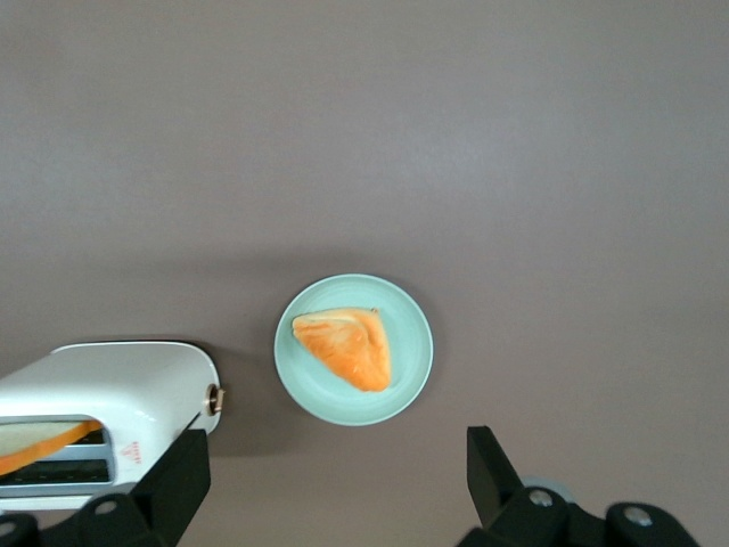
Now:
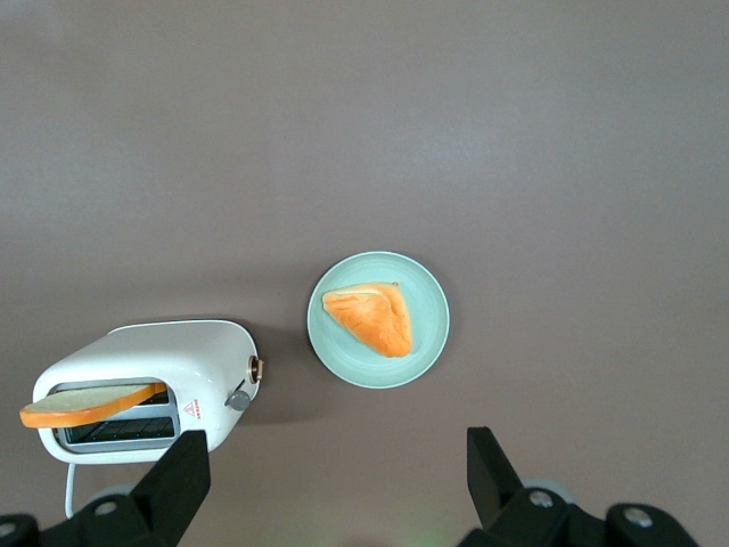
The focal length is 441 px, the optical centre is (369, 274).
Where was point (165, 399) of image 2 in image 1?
[101, 439]
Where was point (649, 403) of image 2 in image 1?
[650, 450]
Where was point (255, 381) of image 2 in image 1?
[214, 413]
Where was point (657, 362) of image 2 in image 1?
[661, 406]
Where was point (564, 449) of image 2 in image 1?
hidden
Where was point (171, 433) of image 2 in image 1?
[106, 477]
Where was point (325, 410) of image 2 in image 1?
[293, 445]
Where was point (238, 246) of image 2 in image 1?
[201, 261]
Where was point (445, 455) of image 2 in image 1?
[424, 498]
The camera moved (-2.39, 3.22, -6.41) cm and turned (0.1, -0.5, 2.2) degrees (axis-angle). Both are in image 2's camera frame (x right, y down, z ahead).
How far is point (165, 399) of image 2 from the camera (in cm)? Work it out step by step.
In image 1: (101, 439)
Lens distortion: small
Without the rotation = (101, 439) rotated by (-0.1, 0.5, -2.2) degrees = (113, 449)
Shift in x = 113 - 165 = -52 px
Pixels from centre = 113 - 369 = -256 px
Depth = (focal length × move right - pixels from centre × move ahead) / shift = (441 × (-2.39) - (-256) × (-6.41)) / (-52) = (-1053.99 - 1640.96) / (-52) = -2694.95 / (-52) = 51.8 cm
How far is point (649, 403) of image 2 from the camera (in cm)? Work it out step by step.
In image 1: (650, 450)
Lens distortion: small
Without the rotation = (650, 450) rotated by (-0.1, 0.5, -2.2) degrees = (662, 441)
Shift in y = 441 - 403 = 38 px
Pixels from centre = 441 - 274 = 167 px
Depth = (focal length × move down - pixels from centre × move ahead) / shift = (441 × 3.22 - 167 × (-6.41)) / 38 = (1420.02 - (-1070.47)) / 38 = 2490.49 / 38 = 65.5 cm
